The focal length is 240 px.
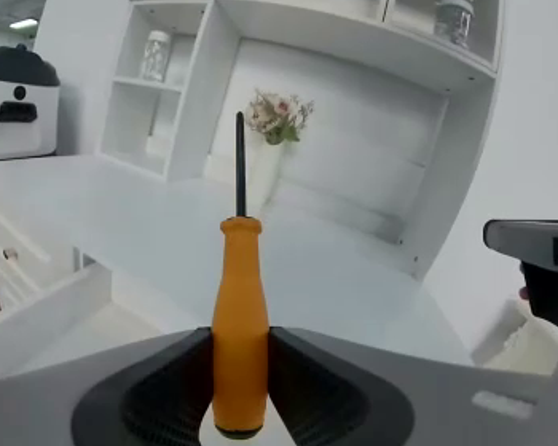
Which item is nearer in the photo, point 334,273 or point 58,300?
point 58,300

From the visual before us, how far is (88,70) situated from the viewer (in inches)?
29.68

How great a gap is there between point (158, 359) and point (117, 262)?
0.24 meters

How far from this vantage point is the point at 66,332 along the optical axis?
0.809ft

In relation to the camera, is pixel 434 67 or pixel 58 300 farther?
pixel 434 67

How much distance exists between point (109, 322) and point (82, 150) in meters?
0.99

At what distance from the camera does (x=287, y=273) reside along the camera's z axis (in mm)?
389

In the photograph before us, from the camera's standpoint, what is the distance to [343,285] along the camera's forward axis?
16.39 inches

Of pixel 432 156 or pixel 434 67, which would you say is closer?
pixel 434 67

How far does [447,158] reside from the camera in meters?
0.58

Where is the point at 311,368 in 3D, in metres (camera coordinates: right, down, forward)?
(0.013, 0.051, 0.079)

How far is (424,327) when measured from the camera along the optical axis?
0.38 m

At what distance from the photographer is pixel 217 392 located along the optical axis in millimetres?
99

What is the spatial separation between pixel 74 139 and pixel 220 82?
823 millimetres

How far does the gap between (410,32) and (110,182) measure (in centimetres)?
74.0

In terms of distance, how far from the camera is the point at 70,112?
2.694 ft

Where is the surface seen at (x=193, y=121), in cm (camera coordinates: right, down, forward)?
(-22.7, -28.0, 59.8)

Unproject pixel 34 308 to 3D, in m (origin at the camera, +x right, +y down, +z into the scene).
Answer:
(-0.278, 0.104, 0.184)

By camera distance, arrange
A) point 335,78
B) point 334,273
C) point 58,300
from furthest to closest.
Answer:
1. point 335,78
2. point 334,273
3. point 58,300

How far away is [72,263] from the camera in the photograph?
264 mm

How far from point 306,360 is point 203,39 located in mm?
660

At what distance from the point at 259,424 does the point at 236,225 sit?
0.10 meters

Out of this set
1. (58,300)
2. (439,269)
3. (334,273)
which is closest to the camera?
(58,300)
